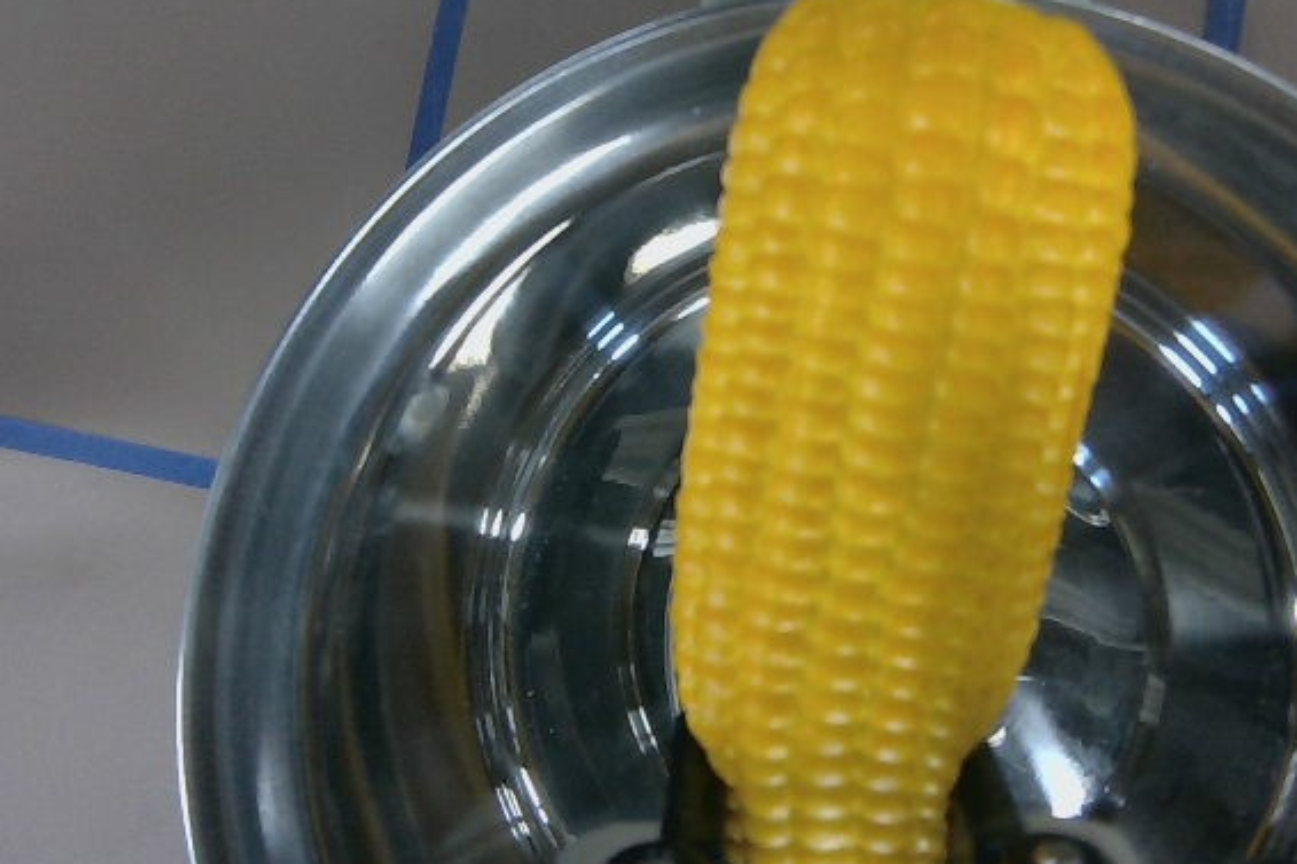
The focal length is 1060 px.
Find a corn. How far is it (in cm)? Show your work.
Position in the image: (929, 173)
Endpoints: (688, 439), (1065, 493)
Apparent size = √((1065 − 688)² + (493 − 439)²) = 381 px
True size ≈ 4.6 cm
Distance from the camera = focal length × true size ÷ apparent size = 1060 × 4.6 ÷ 381 = 12.8 cm
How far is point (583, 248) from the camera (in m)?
0.211
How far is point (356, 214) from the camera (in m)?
0.345
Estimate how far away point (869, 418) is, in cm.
12.3
